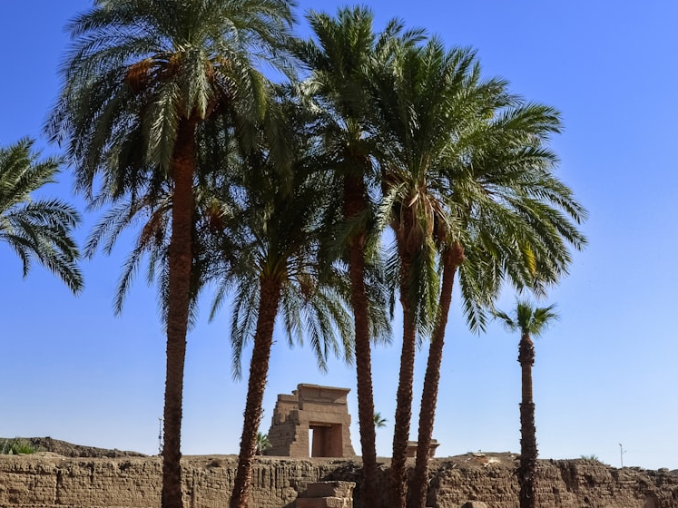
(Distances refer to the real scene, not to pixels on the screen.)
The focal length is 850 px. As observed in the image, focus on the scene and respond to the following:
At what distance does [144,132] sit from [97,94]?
1639 mm

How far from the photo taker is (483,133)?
1654 cm

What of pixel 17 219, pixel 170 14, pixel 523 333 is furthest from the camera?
pixel 523 333

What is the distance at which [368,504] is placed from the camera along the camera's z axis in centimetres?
1652

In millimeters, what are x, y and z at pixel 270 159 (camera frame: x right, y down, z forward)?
(-1340, -1839, 16478)

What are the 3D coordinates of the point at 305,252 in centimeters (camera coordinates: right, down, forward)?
(-75, -3, 1893)

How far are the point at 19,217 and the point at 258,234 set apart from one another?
20.9ft

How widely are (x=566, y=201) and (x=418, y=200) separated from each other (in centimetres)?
401

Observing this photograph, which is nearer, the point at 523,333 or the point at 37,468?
the point at 37,468

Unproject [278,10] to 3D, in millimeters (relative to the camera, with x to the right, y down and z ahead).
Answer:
(-1197, -4777, 16765)

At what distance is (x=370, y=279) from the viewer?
64.2ft

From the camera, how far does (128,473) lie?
21763 millimetres

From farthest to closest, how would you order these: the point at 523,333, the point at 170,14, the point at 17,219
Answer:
the point at 523,333 → the point at 17,219 → the point at 170,14

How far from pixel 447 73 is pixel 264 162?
414 cm

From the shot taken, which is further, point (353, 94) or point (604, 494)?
point (604, 494)

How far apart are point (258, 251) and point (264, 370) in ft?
8.49

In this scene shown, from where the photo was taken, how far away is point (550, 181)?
18210mm

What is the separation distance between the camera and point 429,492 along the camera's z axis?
2377 centimetres

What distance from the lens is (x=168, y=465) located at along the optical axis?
1564cm

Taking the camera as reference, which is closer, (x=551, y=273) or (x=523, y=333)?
(x=551, y=273)

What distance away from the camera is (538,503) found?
84.9 ft

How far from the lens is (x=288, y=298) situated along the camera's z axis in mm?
20443

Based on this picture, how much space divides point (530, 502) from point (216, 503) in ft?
27.6
